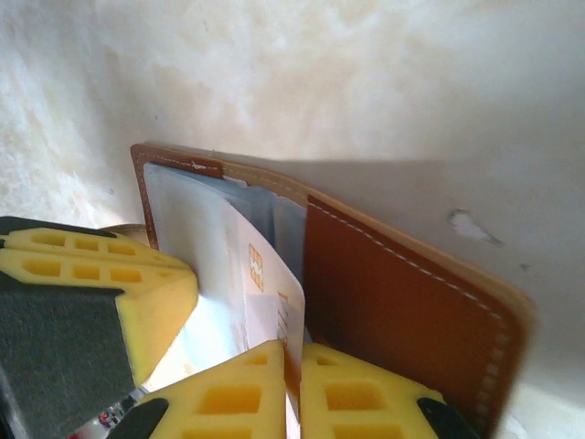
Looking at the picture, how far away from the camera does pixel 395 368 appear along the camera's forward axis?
0.090 metres

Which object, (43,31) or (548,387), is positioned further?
(43,31)

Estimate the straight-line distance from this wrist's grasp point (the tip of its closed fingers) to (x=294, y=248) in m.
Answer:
0.032

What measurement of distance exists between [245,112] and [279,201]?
0.097 feet

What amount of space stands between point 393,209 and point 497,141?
0.028 m

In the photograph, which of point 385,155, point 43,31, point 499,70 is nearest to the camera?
point 499,70

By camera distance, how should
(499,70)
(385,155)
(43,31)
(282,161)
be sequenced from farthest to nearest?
(43,31), (282,161), (385,155), (499,70)

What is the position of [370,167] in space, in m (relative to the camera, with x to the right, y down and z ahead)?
(0.020, -0.014, 0.090)

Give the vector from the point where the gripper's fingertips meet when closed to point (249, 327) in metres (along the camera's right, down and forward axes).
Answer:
(-0.014, -0.002, 0.023)

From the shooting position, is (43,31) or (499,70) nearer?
(499,70)

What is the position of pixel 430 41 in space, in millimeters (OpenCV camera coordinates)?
(28, -36, 71)

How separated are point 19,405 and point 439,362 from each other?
113 mm

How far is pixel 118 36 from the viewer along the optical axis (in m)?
0.138

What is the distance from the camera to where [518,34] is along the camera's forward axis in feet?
0.205

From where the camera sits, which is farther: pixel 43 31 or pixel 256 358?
pixel 43 31

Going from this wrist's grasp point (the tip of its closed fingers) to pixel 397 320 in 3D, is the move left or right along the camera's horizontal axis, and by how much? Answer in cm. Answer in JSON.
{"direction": "right", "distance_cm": 2.4}

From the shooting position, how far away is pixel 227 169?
122 millimetres

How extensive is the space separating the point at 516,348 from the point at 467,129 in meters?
0.049

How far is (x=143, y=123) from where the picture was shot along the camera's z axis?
149 mm

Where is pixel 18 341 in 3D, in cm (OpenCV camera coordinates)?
(-7.3, 3.2, 9.5)

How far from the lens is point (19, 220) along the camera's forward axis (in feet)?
0.437

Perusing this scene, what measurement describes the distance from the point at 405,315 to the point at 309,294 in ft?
0.104

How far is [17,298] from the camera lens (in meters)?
0.092

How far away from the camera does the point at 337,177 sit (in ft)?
0.321

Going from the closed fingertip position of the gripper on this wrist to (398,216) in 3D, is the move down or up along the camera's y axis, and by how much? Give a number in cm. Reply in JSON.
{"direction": "up", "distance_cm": 3.7}

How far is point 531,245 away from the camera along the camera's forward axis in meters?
0.073

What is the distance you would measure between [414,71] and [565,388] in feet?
0.253
